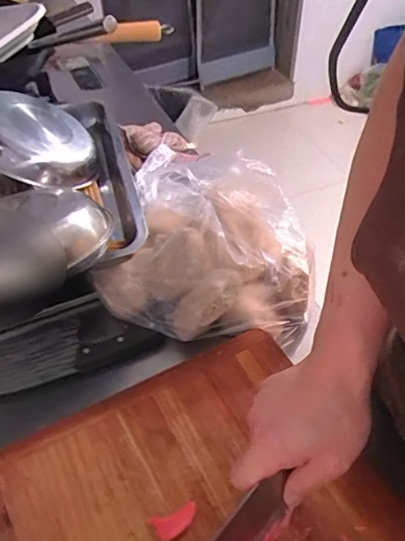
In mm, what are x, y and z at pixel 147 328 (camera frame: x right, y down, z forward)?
(-65, 69, 588)

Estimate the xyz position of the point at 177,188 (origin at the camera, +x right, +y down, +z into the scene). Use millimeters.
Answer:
(-33, -112, 670)

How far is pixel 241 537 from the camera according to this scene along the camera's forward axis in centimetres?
36.7

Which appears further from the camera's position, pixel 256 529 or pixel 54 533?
pixel 54 533

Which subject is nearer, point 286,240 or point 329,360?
point 329,360

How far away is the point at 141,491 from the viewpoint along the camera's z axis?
1.468ft

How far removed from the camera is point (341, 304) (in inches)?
14.28

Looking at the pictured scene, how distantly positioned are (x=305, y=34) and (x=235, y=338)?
6.523 feet

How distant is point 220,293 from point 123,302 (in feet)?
0.419

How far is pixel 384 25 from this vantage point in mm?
2218

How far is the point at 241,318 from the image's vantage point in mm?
570

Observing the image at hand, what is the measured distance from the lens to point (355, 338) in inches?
13.92

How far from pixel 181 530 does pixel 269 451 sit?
12.7cm

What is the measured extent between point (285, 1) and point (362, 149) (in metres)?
2.049

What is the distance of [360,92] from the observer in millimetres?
2370

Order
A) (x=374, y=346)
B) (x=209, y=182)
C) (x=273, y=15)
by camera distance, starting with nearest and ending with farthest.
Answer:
(x=374, y=346) < (x=209, y=182) < (x=273, y=15)

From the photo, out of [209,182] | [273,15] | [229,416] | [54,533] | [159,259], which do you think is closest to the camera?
[54,533]

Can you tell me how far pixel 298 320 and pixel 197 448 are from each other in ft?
0.649

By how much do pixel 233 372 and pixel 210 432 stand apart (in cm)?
7.2

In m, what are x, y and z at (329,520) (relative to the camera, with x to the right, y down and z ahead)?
(0.113, 0.220, 0.427)

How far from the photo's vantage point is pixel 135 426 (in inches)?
19.25

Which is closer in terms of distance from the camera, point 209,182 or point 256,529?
point 256,529

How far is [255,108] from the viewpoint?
2.310 meters
